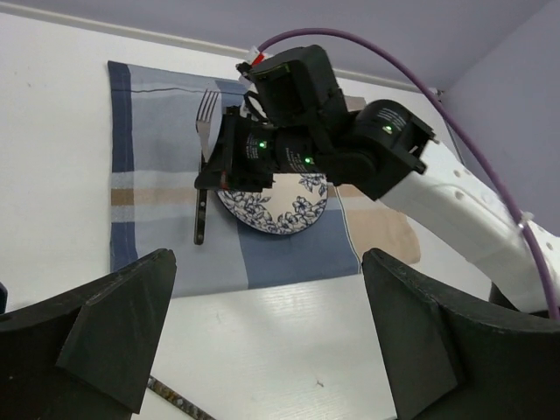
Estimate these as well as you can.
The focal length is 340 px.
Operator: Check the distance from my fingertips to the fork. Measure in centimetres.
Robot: 33.8 cm
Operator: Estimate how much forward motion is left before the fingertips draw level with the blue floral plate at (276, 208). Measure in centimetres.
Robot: 29.2 cm
